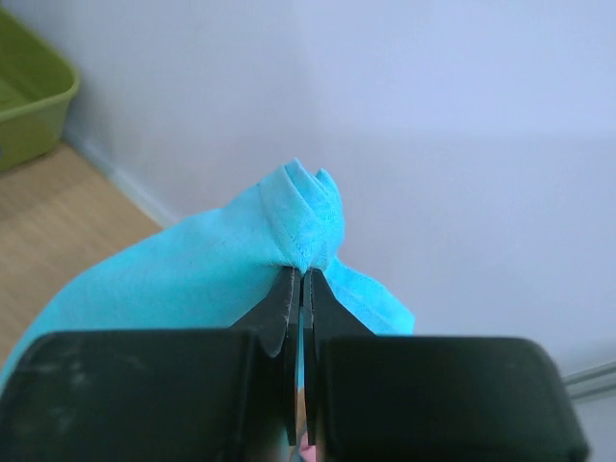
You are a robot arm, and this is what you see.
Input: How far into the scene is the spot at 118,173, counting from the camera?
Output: 0.786 metres.
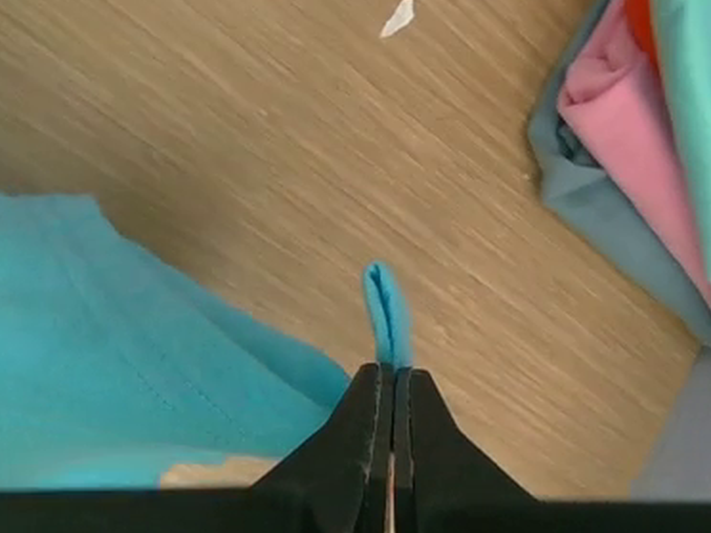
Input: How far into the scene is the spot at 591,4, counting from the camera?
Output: 0.457 metres.
